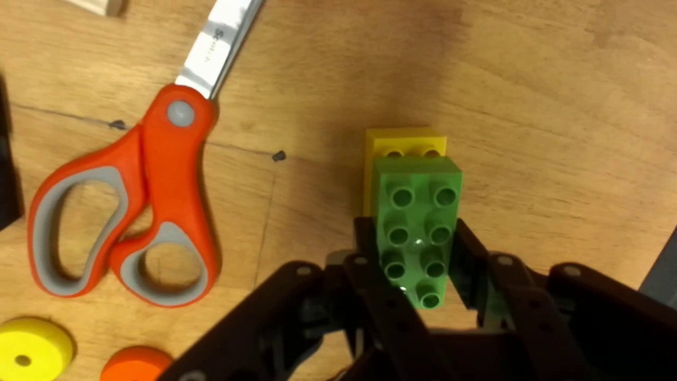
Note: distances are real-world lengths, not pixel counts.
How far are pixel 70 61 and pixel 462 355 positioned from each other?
0.175 m

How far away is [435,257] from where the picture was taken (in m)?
0.155

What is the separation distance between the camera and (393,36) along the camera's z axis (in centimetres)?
16.5

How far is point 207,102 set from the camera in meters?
0.158

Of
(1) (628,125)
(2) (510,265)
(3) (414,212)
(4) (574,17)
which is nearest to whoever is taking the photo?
(2) (510,265)

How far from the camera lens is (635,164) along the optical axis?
20.4cm

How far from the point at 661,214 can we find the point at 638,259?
1.18 inches

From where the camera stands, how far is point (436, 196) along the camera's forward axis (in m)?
0.146

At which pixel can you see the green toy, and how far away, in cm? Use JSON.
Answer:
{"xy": [414, 211], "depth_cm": 14.9}

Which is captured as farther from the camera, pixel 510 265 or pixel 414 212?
pixel 414 212

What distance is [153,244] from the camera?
178mm

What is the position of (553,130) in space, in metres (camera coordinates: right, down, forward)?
(0.105, -0.031, 0.191)

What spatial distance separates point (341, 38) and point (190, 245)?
0.114m

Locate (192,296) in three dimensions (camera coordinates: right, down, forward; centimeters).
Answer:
(-7.2, 5.1, 19.1)

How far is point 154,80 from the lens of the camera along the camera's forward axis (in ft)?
0.528

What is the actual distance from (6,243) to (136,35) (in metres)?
0.116

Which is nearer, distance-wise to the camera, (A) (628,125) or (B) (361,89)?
(B) (361,89)

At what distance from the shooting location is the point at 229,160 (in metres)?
0.178
